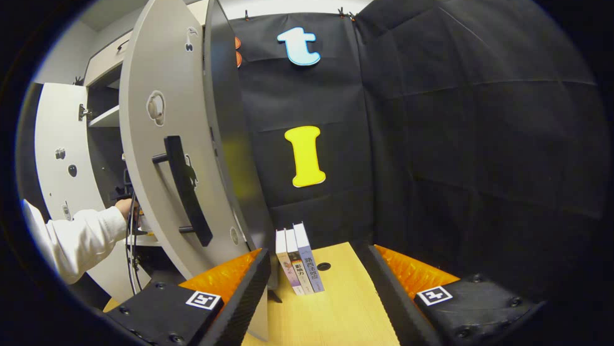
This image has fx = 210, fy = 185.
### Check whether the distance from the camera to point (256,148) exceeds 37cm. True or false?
true

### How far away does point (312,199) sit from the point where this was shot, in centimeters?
Close to 102.7cm.

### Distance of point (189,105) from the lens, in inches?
About 11.0in.

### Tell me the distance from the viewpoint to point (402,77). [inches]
Its depth is about 27.2in.

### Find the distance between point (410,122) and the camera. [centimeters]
Roughly 73.4cm from the viewpoint.

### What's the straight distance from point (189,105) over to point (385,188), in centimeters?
That's roughly 97.6cm.

